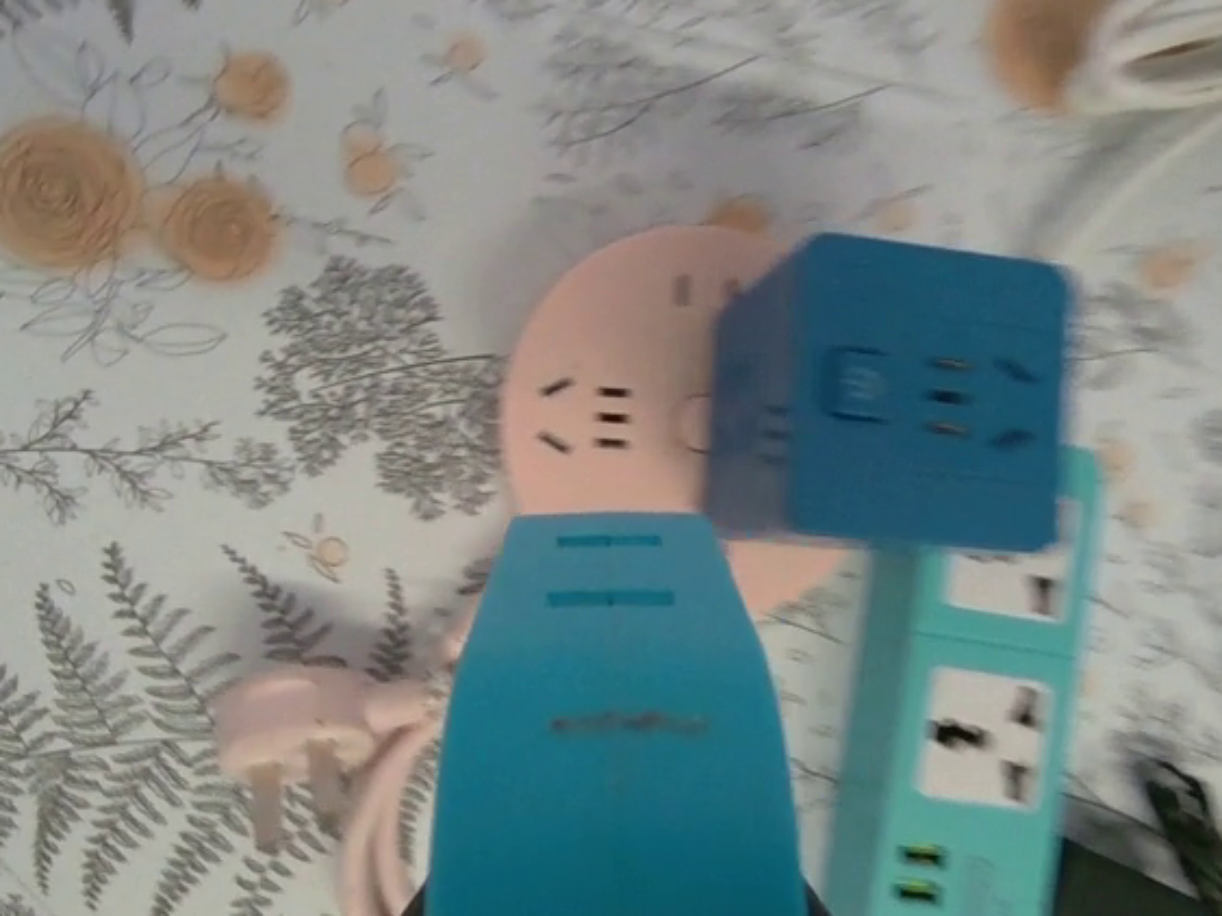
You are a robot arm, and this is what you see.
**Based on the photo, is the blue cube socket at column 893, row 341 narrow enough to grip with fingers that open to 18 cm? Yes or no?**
yes

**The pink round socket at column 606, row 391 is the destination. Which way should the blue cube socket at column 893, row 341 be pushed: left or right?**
left

